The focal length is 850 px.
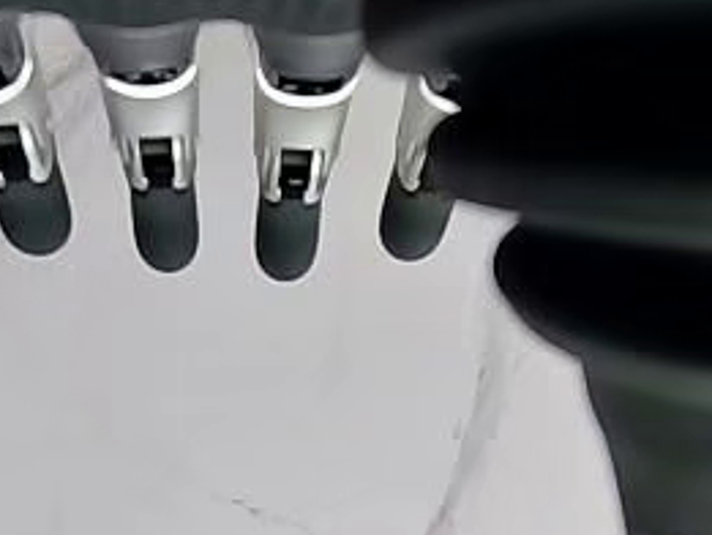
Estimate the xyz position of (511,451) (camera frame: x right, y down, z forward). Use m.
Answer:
(0.162, 0.192, 0.878)

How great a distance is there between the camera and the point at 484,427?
860 millimetres

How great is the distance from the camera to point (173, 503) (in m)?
0.618

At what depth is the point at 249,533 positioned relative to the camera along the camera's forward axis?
2.132ft

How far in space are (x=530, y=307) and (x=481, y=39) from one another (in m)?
0.068

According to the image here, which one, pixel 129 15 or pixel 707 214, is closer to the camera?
pixel 707 214

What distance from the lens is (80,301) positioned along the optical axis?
24.61 inches

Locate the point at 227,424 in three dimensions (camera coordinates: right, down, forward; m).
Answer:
(-0.104, 0.125, 0.668)

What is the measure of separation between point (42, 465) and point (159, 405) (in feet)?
0.335

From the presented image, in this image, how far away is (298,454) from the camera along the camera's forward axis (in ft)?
2.308

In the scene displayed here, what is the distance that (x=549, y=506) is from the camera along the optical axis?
0.895m

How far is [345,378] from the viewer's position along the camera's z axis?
0.759 m

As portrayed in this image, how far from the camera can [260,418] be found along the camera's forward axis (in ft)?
2.262

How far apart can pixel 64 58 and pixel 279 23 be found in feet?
2.040

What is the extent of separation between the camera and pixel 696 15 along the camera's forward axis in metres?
0.084

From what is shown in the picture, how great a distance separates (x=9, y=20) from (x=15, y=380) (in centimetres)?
45.1

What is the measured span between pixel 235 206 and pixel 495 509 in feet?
1.291

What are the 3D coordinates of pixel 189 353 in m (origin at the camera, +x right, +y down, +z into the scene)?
(-0.133, 0.067, 0.666)

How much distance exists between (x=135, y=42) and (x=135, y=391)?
0.459 meters
